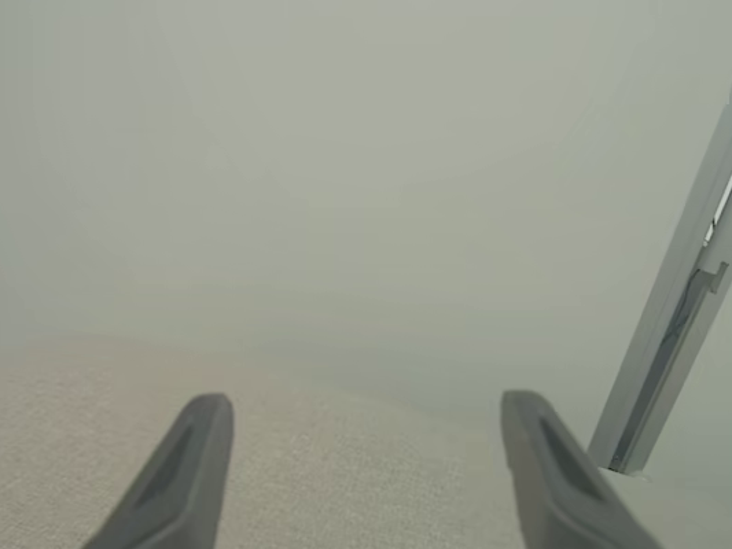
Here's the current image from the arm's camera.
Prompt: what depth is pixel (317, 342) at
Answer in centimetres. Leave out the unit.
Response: 82

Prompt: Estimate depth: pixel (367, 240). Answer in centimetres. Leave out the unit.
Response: 78

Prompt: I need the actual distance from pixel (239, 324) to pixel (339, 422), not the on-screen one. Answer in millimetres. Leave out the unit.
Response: 400

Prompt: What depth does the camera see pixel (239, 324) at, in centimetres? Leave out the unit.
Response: 84

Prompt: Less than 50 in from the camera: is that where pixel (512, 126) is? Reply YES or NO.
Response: YES.

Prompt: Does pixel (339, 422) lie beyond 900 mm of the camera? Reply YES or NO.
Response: NO.

